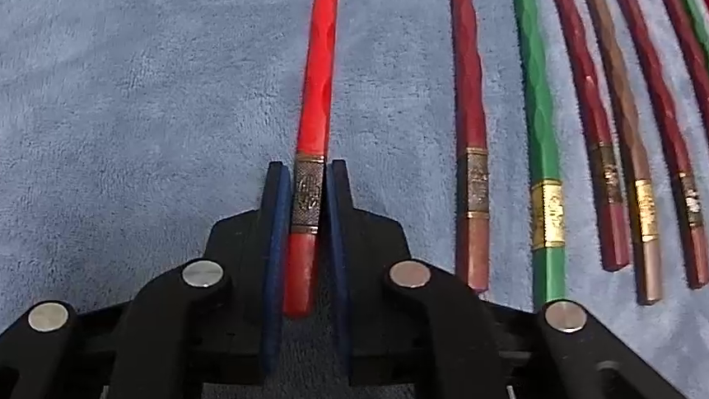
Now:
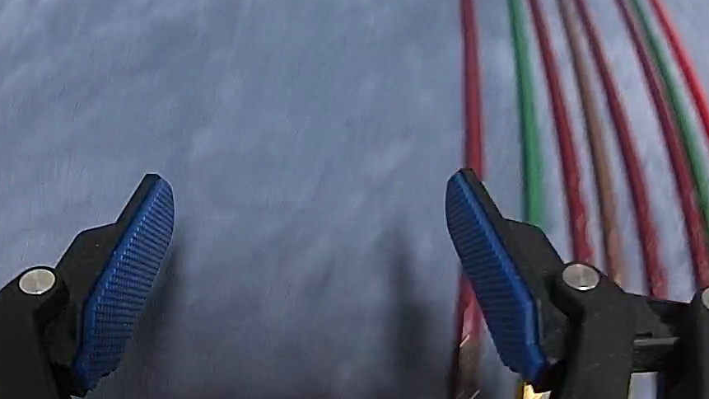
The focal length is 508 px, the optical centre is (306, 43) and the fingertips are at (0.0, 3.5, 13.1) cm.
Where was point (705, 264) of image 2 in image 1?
out of view
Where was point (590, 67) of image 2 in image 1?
out of view
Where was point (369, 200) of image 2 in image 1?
[351, 1]
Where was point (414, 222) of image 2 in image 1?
[401, 23]
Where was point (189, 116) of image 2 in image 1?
out of view
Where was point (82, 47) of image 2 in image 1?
out of view
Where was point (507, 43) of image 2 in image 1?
out of view
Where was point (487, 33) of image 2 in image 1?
out of view
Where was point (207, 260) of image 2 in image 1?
[172, 68]
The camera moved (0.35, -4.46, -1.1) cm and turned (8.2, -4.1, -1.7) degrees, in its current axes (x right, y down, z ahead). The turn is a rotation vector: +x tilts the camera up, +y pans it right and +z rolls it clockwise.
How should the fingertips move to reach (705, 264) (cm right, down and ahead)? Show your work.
In image 1: out of view, so can't triangulate
Depth ≈ 14.7 cm
Right of the camera ≈ 16.6 cm
Down from the camera ≈ 9.2 cm
Offset = (right, down, depth) - fingertips = (16.6, 9.2, 14.7) - (0.0, 3.5, 13.1) = (16.6, 5.7, 1.6) cm
If I closed now, would that point be between the fingertips? no
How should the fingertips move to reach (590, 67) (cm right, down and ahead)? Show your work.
In image 1: out of view, so can't triangulate
Depth ≈ 21.4 cm
Right of the camera ≈ 13.5 cm
Down from the camera ≈ 1.1 cm
Offset = (right, down, depth) - fingertips = (13.5, 1.1, 21.4) - (0.0, 3.5, 13.1) = (13.5, -2.4, 8.3) cm
If I closed now, would that point be between the fingertips? no
